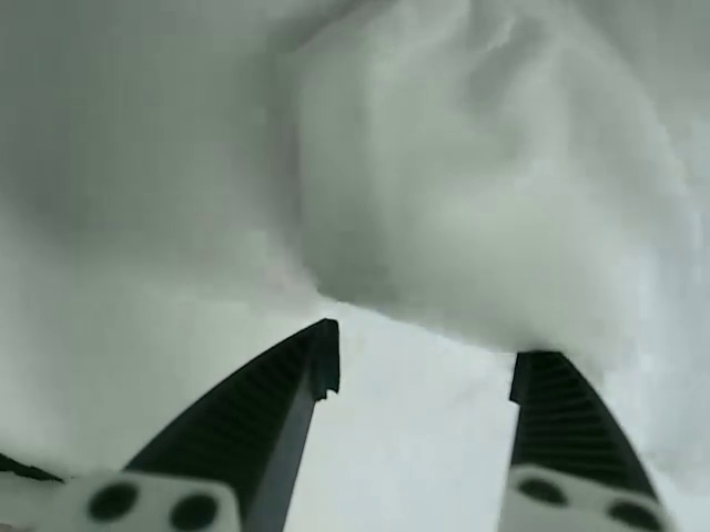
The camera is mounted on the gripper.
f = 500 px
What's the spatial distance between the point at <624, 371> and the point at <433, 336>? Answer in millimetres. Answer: 53 mm
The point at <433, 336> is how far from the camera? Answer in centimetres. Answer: 13.4 cm
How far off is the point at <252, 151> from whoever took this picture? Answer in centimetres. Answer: 11.1 cm
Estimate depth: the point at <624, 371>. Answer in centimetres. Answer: 13.7 cm
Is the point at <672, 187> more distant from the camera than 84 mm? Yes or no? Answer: yes
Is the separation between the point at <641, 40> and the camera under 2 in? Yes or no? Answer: no
